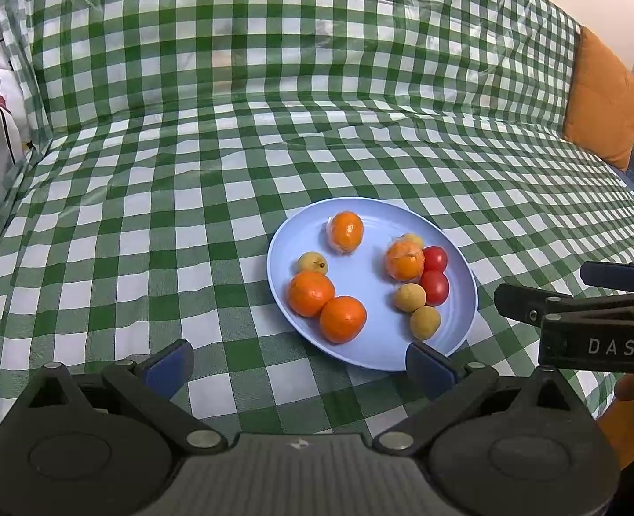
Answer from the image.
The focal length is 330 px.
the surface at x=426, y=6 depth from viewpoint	0.504 metres
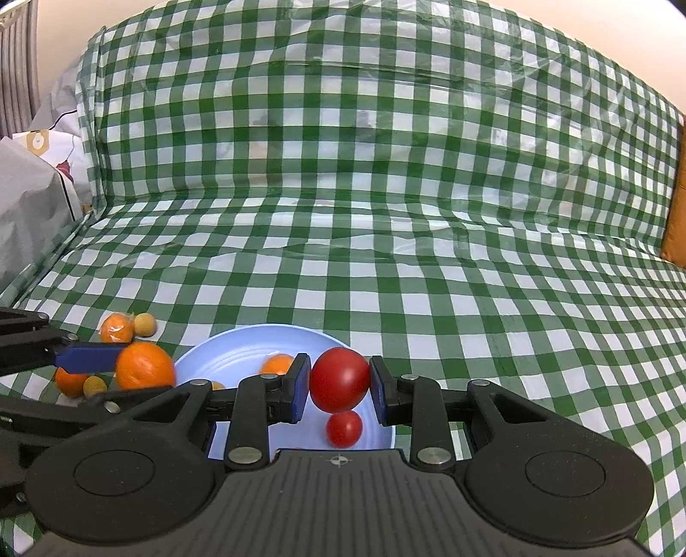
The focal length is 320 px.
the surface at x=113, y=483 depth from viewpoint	0.038 metres
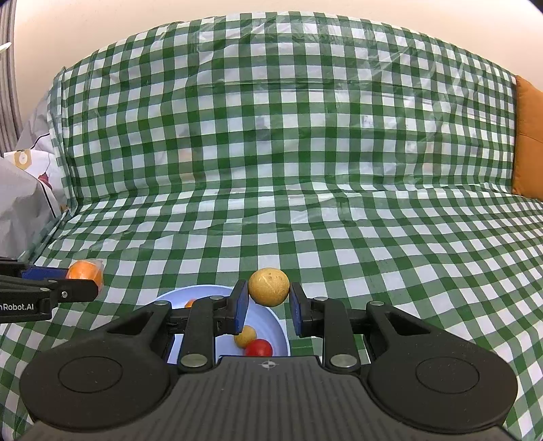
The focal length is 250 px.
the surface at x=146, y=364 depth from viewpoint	0.051 metres
